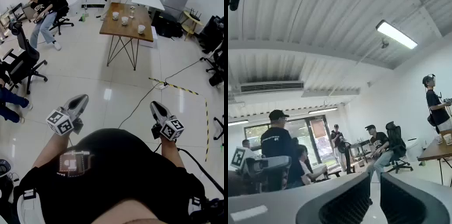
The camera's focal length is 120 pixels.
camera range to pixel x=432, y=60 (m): 2.25
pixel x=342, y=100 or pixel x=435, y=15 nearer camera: pixel x=435, y=15
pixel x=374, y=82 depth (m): 4.09
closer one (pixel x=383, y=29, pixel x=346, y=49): pixel x=383, y=29
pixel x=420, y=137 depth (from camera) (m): 2.72
